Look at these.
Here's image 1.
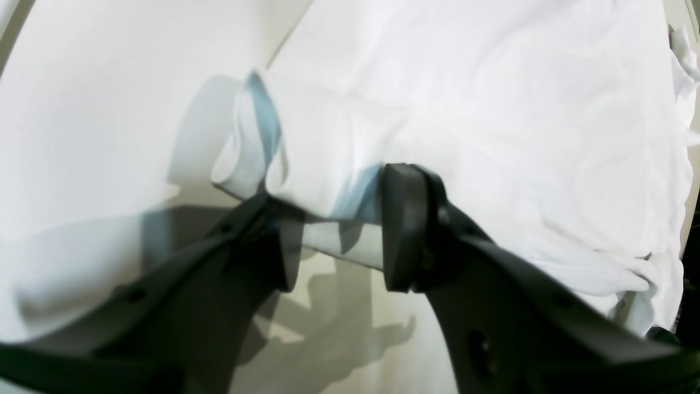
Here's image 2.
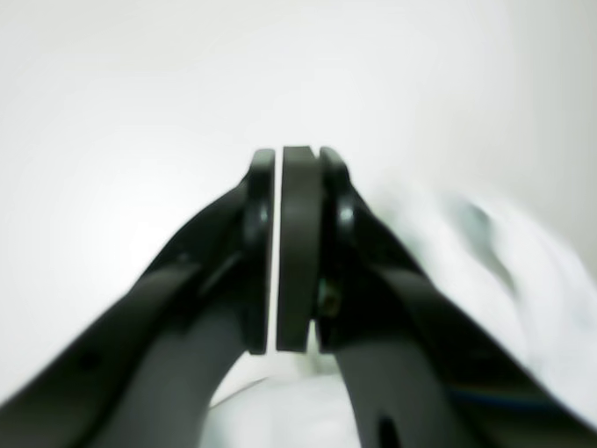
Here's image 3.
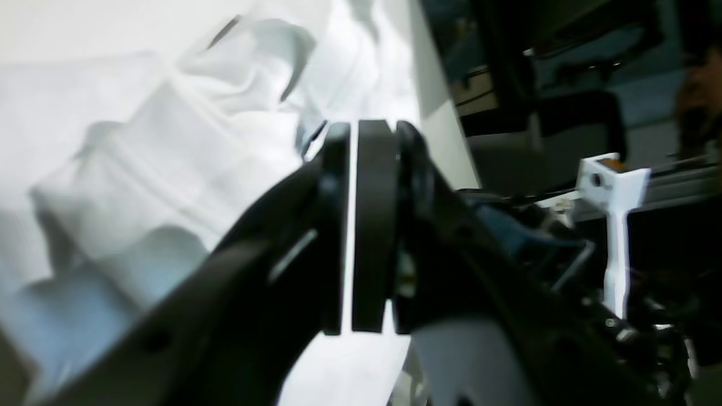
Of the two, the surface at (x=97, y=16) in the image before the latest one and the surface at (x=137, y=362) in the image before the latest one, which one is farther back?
The surface at (x=97, y=16) in the image before the latest one lies farther out.
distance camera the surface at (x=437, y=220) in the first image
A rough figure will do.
Roughly 85 mm.
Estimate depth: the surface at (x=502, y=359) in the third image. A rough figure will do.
I'd say 66 mm.
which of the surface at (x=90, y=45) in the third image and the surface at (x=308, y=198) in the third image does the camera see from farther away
the surface at (x=90, y=45) in the third image
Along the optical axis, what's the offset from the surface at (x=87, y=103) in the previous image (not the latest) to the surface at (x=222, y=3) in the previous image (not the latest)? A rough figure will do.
The surface at (x=222, y=3) in the previous image (not the latest) is farther by 38 mm.
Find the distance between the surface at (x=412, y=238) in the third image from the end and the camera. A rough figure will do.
It's about 85 mm away.
